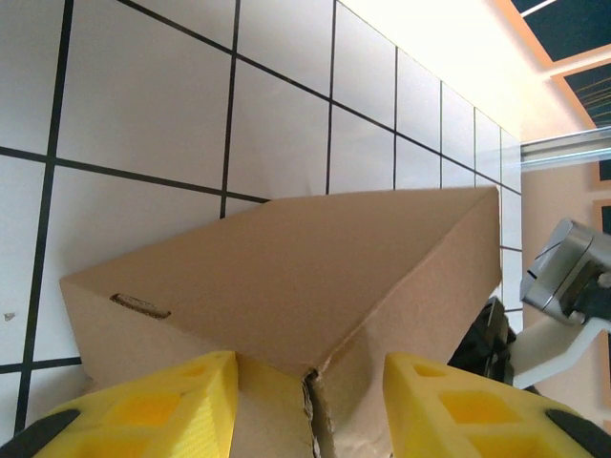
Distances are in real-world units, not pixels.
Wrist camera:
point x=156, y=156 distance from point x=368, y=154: 8.2 inches
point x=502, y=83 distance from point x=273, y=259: 18.2 inches
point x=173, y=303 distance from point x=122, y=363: 1.9 inches
